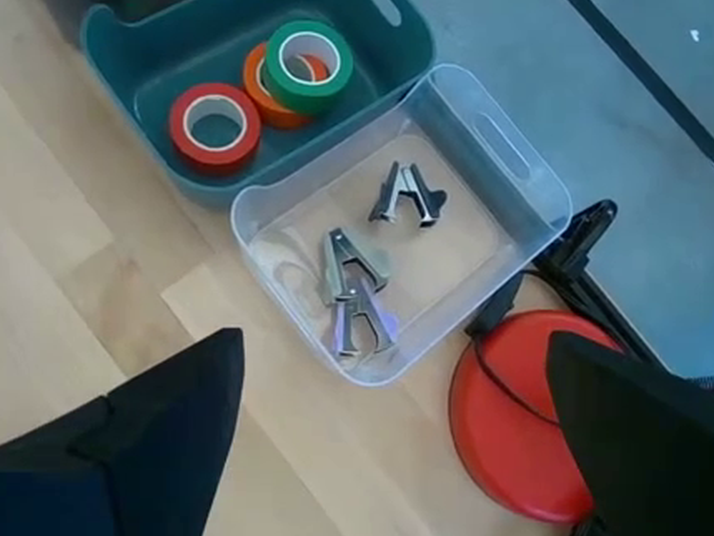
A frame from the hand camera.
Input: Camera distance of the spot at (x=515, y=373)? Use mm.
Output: 381 mm
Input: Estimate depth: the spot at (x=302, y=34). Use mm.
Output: 378 mm
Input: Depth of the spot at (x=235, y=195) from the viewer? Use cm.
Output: 32.1 cm
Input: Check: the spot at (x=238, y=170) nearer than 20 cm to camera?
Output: no
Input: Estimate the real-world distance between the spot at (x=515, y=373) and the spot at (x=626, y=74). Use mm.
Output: 1507 mm
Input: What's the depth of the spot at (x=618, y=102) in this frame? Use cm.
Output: 153.6 cm
